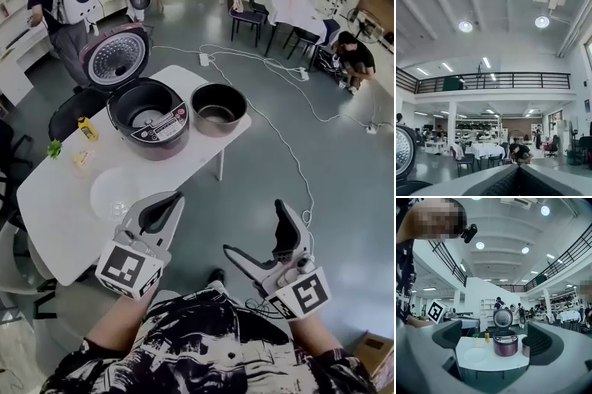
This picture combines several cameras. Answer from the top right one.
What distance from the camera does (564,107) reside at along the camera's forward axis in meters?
4.876

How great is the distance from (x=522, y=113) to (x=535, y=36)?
4.482 metres

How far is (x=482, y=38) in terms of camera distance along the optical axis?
5518 mm

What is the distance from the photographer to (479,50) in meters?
5.567

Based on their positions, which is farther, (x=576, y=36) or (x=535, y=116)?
(x=535, y=116)

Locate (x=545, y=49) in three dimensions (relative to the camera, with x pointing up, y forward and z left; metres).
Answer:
(2.560, 4.861, -2.505)

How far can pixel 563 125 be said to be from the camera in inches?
162.14

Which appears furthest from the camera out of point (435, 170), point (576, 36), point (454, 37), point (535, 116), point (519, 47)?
point (535, 116)

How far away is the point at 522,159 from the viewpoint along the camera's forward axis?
2.585 metres

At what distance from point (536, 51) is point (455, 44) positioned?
434.5 centimetres

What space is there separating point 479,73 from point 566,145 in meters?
5.147

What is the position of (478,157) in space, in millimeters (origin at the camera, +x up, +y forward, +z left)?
(-1293, 2175, 378)

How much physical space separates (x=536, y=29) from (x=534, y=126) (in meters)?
5.624

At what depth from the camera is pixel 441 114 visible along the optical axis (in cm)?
677.7

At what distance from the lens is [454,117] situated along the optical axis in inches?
178.10

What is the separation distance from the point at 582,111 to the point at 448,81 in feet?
19.941

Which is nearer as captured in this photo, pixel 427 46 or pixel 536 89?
pixel 536 89

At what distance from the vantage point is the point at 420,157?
3554mm

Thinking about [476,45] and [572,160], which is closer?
[572,160]

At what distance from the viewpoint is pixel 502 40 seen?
5334 millimetres

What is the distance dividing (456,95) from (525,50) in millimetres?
3921

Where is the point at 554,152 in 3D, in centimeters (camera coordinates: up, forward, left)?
(-289.5, 455.7, -312.5)

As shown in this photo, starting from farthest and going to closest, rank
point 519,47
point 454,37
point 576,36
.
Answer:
point 454,37 > point 519,47 > point 576,36
